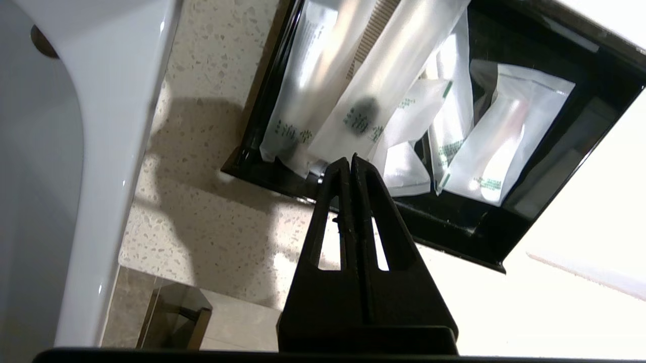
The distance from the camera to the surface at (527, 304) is 312 mm.
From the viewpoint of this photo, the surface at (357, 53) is 202 mm away.
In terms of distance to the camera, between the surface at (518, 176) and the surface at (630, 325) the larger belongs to the surface at (630, 325).
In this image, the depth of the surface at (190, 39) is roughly 208 mm.
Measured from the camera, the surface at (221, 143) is 234 mm away.
